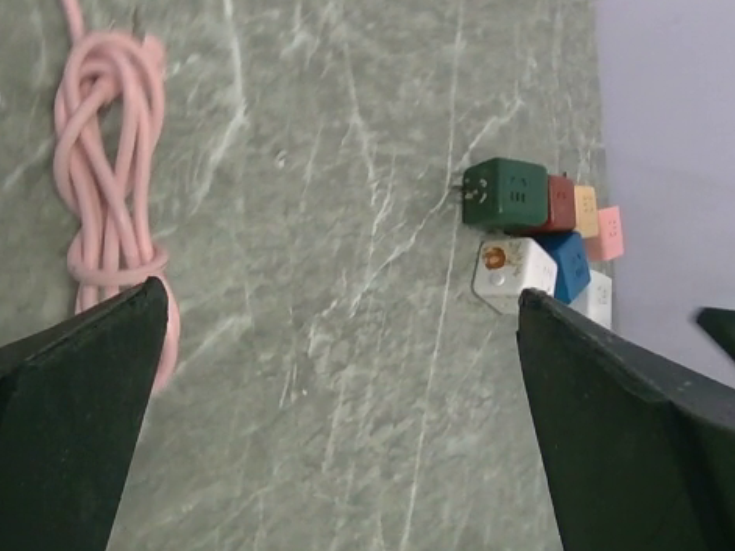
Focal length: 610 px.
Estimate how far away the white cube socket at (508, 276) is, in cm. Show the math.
Real size: about 7.8 cm
Edges: (475, 276), (556, 276)
Apparent size = 556 - 475 = 81 px
Distance from the camera = focal length * real size / apparent size = 610 * 7.8 / 81 = 58.7 cm
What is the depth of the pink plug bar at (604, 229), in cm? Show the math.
Real size: about 5.9 cm
Edges: (604, 209), (604, 261)
Apparent size = 261 - 209 = 52 px
Distance from the camera = focal length * real size / apparent size = 610 * 5.9 / 52 = 69.2 cm
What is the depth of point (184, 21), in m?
0.371
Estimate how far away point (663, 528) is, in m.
0.077
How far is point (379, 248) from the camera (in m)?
0.488
